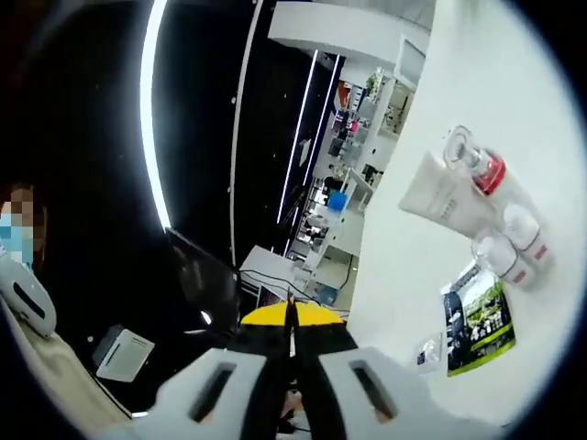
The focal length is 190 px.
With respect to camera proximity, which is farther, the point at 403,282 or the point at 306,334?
the point at 403,282

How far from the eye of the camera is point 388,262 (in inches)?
21.74

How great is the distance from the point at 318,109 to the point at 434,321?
5701 millimetres

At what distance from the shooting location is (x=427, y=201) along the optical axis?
14.1cm

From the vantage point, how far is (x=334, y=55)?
396.0 cm

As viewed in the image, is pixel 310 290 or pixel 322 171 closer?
pixel 310 290

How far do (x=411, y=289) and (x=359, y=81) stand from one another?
5.464m

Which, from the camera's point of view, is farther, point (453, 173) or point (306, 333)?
point (453, 173)

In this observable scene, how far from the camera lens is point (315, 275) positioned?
12.607 feet

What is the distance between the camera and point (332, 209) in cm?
311.6

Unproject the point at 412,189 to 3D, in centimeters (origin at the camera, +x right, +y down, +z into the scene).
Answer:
(10.6, -2.6, 14.6)

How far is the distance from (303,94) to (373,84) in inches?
71.05

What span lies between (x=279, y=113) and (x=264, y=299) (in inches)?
146.83

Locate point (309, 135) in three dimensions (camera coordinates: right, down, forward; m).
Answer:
(0.484, -2.374, 5.099)

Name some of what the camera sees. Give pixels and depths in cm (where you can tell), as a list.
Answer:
- red-banded bottle (491, 170)
- tube (440, 192): 13.1 cm
- small bottles (509, 252)

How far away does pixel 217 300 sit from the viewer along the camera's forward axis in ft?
2.459

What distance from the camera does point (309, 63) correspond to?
3.478 metres

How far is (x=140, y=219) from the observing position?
172.9 cm
